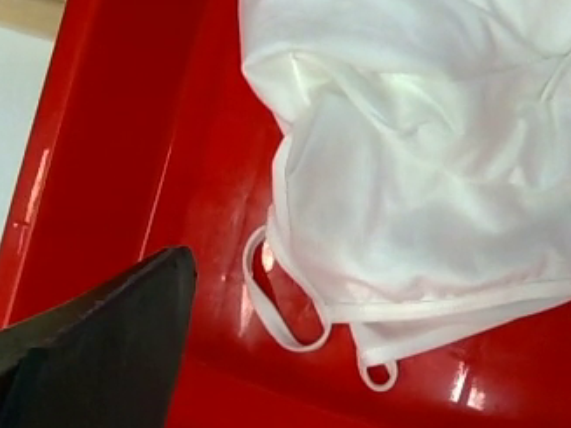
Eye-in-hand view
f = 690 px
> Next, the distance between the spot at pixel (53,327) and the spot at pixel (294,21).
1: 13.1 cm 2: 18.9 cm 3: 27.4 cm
2: 18.9 cm
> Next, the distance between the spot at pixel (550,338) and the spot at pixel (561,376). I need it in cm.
1.7 cm
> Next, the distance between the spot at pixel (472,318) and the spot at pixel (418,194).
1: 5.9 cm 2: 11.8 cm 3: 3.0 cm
1: 5.9 cm
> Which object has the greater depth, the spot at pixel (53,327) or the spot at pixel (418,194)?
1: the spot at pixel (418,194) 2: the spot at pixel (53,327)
1: the spot at pixel (418,194)
